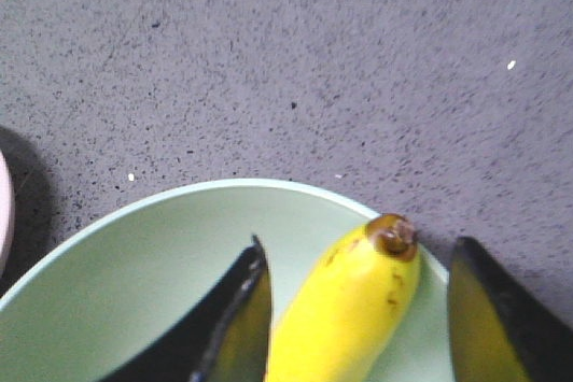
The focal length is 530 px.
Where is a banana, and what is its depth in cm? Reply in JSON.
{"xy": [343, 315], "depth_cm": 17.3}
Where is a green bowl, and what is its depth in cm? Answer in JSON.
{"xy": [119, 283], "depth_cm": 21.9}
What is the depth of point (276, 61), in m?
0.36
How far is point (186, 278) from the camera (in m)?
0.23
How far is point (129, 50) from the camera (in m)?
0.37
